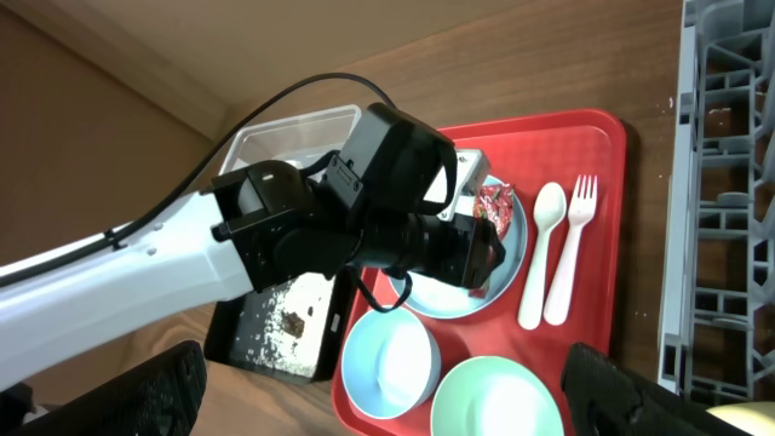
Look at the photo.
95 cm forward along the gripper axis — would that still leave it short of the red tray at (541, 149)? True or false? false
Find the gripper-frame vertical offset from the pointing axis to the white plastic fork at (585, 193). 7.5 cm down
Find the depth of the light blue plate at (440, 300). approximately 46.3 cm
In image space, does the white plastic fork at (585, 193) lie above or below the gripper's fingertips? above
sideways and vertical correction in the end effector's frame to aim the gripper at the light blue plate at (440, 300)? 6.5 cm right; 21.1 cm down
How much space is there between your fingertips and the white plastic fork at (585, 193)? approximately 38.3 cm
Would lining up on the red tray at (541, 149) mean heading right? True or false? true
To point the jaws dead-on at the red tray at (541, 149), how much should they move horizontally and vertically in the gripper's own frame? 18.5 cm right; 4.9 cm down
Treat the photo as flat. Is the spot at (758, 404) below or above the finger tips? below
